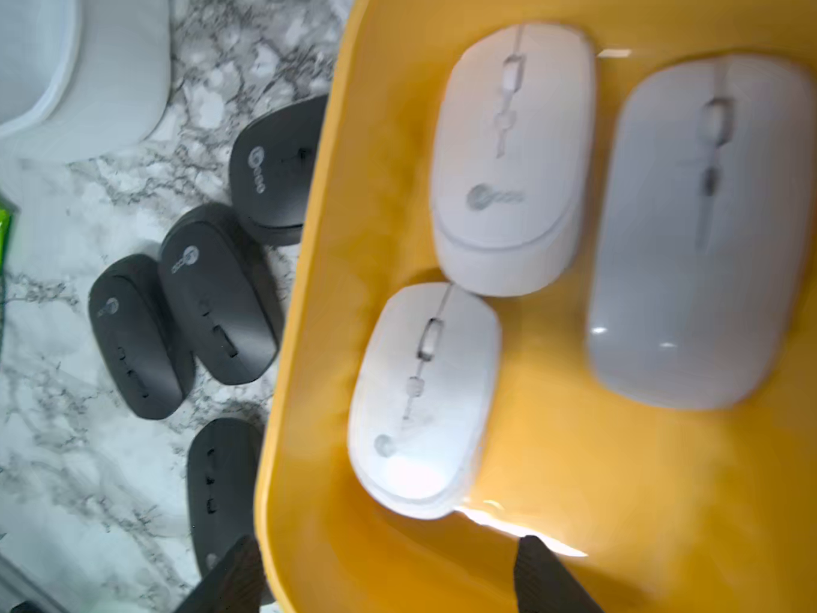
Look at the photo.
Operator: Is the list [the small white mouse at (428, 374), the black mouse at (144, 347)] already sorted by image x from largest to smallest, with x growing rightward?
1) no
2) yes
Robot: 2
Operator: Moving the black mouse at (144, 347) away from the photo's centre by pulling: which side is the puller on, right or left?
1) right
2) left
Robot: 2
